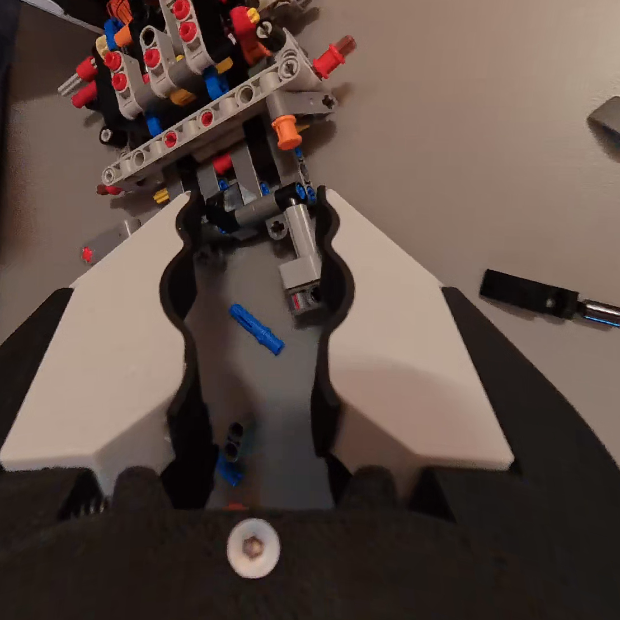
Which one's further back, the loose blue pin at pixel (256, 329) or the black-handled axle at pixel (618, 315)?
The loose blue pin.
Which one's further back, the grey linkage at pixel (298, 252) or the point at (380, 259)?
The grey linkage at pixel (298, 252).
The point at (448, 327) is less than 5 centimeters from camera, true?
No.
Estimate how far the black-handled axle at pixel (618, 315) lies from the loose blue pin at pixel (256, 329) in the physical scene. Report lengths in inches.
4.1 inches.
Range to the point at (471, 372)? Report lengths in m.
0.081 meters.
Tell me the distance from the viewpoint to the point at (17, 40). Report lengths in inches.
7.8 inches.
